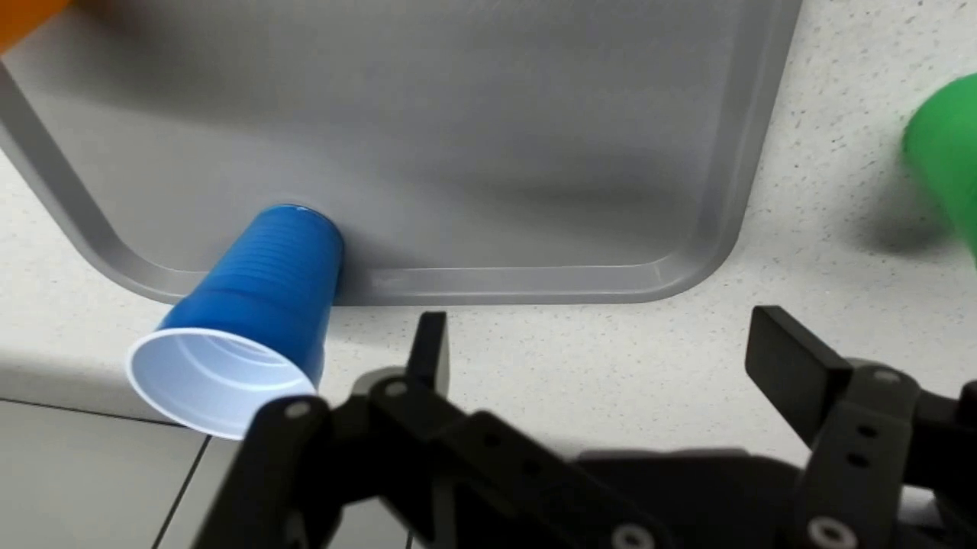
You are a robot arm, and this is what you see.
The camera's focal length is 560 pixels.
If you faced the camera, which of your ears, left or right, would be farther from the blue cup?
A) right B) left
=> B
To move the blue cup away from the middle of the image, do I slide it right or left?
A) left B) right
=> A
